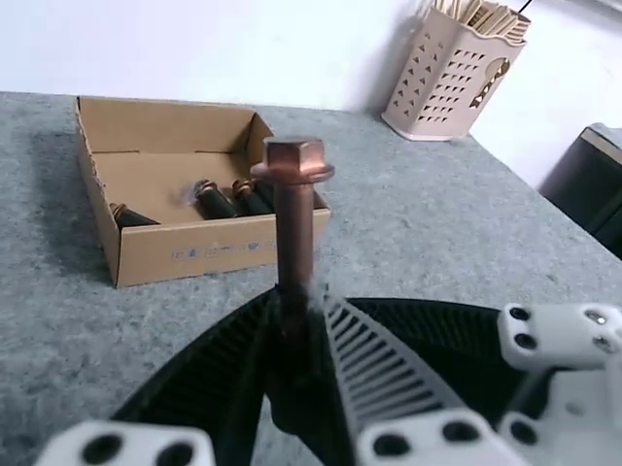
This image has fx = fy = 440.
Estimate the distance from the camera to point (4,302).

about 9.4 inches

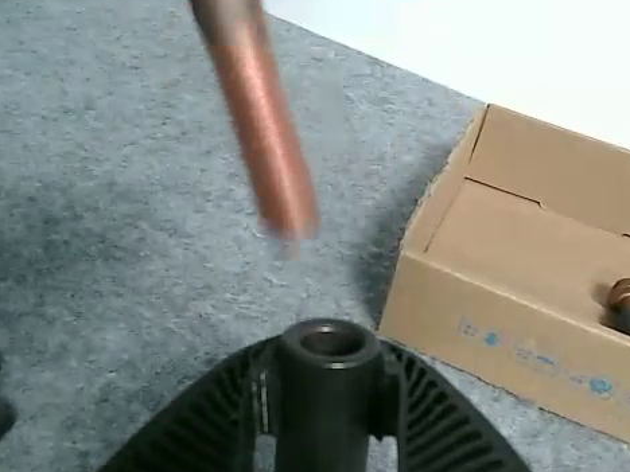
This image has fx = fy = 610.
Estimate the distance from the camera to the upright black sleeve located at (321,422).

about 4.5 inches

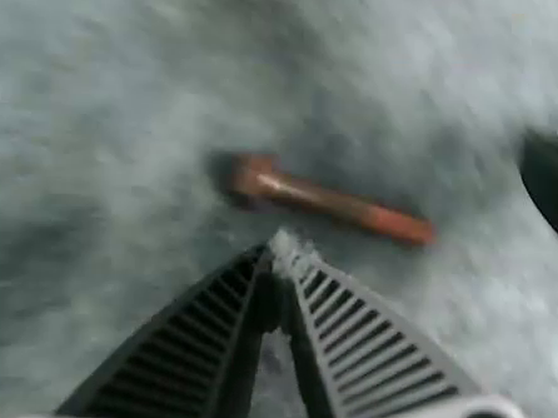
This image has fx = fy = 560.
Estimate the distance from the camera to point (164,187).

about 7.1 inches

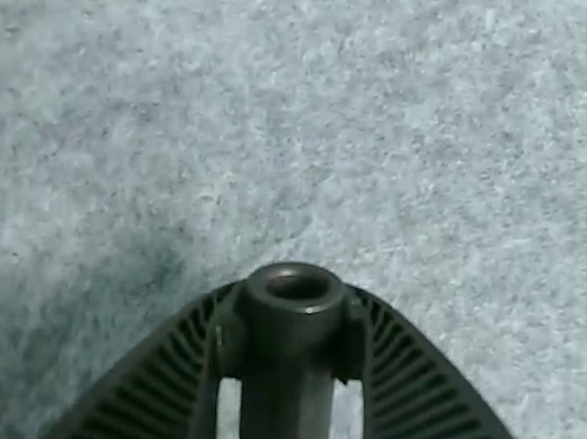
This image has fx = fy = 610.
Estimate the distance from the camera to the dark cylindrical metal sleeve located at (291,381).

about 4.5 inches

